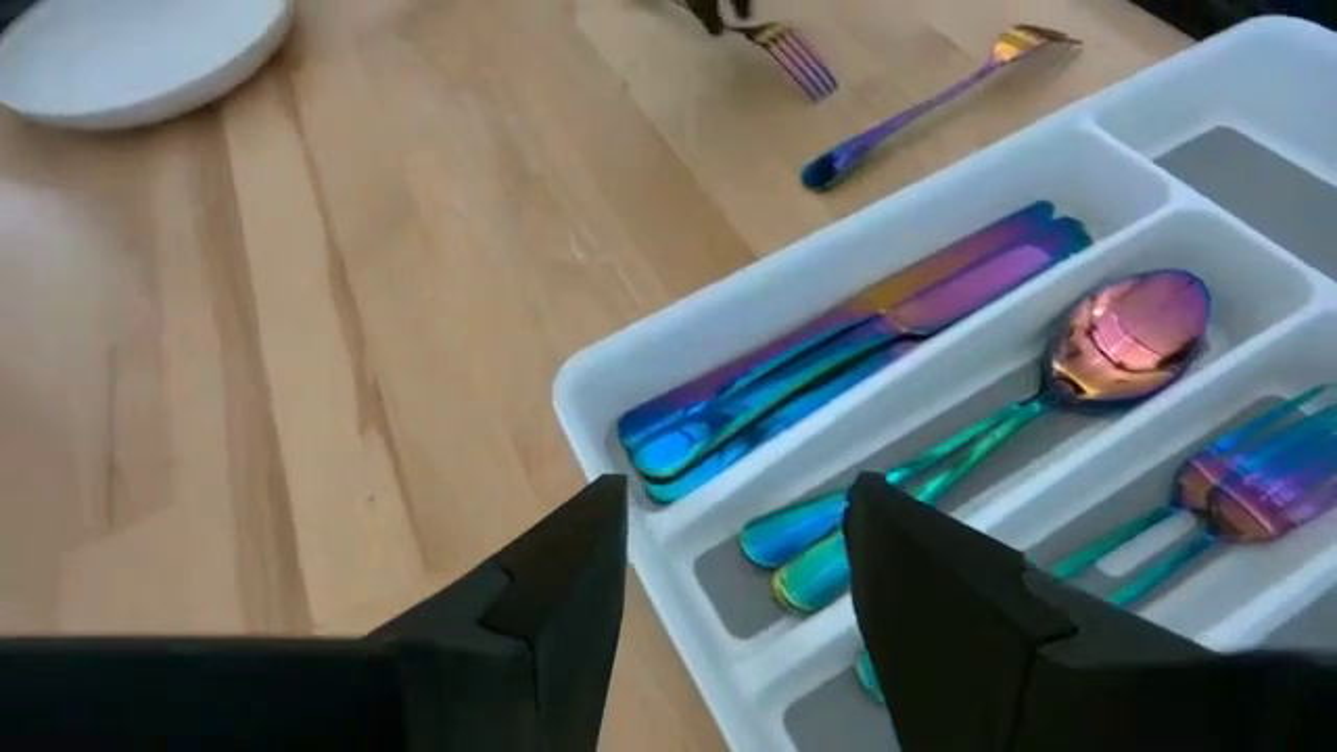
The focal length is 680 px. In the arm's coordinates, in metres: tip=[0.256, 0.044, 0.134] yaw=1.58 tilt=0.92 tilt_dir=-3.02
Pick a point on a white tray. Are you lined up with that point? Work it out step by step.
White tray: pixel (625, 397)
Going straight down, the gripper lands at: (766, 650)
Error right in the image ≈ -0.048 m
Error up in the image ≈ 0.092 m
Image right, in the arm's axes = (cos(yaw), sin(yaw)) = (cos(1.58), sin(1.58)) = (-0.009, 1.000)
Image up, in the arm's axes = (-sin(yaw), cos(yaw)) = (-1.000, -0.009)
Move = error right * image right + error up * image up = -0.048 * (-0.009, 1.000) + 0.092 * (-1.000, -0.009) = (-0.092, -0.049) m
New position = tip + move = (0.256, 0.044) + (-0.092, -0.049) = (0.164, -0.005) m
Length of the move = sqrt((-0.092)^2 + (-0.049)^2) = 0.104 m
Lined up (within 0.02 m)? 0.104 >= 0.02, so no
